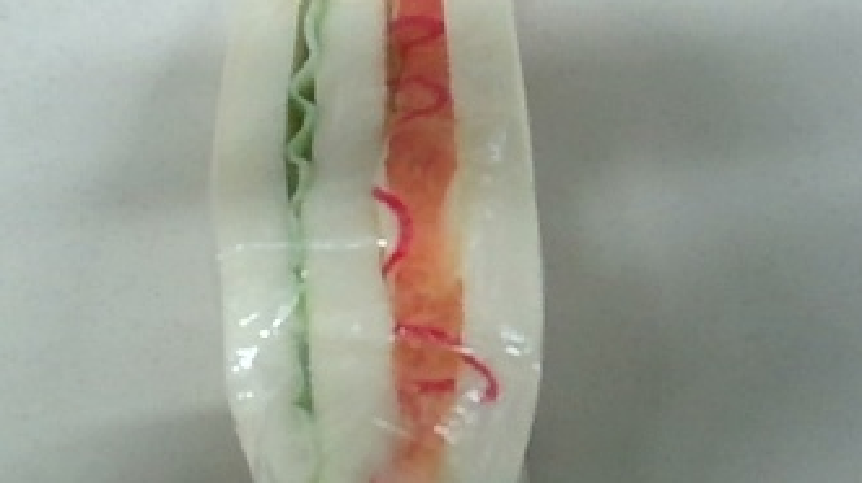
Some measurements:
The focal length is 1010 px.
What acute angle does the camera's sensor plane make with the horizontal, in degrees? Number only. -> 17
